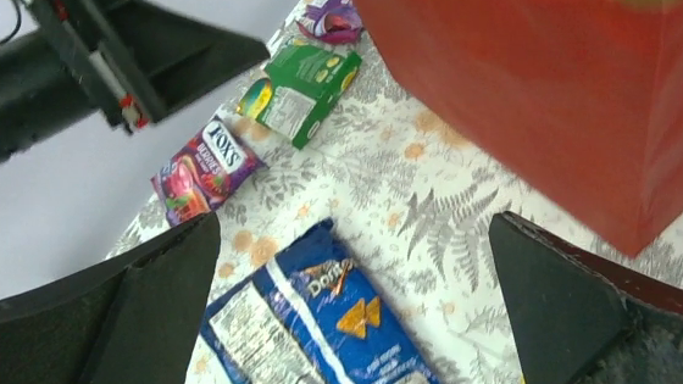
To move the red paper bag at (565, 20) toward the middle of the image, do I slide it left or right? left
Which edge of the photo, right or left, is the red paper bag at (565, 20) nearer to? right
